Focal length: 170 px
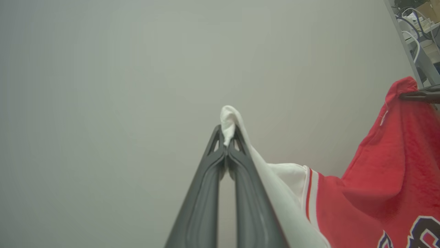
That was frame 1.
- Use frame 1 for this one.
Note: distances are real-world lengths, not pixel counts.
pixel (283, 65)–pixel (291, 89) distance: 65 mm.
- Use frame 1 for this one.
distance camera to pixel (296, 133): 372 mm.
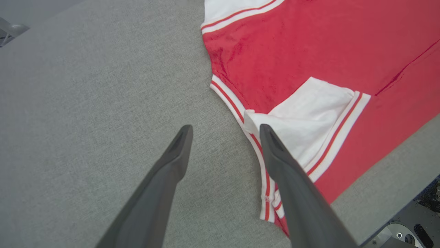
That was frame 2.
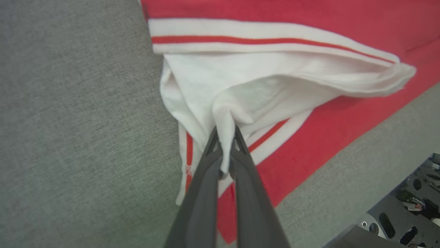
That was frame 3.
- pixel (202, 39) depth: 104 mm.
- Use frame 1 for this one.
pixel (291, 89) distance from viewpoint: 383 mm.
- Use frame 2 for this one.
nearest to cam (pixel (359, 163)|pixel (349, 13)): Pixel (359, 163).
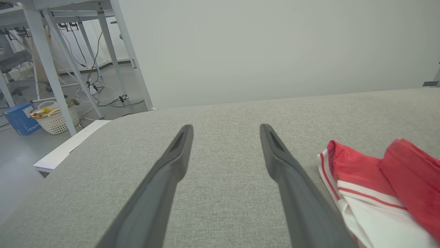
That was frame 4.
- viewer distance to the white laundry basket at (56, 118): 1086 mm.
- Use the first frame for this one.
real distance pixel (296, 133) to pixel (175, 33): 374 mm.
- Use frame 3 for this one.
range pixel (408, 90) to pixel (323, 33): 97 mm.
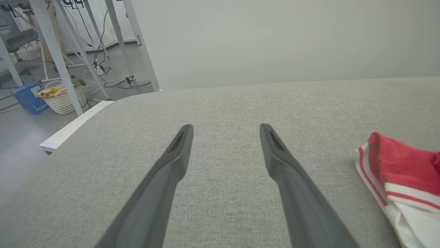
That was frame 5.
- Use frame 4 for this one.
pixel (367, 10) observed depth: 515 mm.
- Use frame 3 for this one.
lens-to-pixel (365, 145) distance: 133 mm.
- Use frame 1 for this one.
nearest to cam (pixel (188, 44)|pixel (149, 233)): Pixel (149, 233).
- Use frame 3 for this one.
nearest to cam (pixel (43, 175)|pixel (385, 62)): Pixel (43, 175).
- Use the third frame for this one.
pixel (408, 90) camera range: 136 mm.
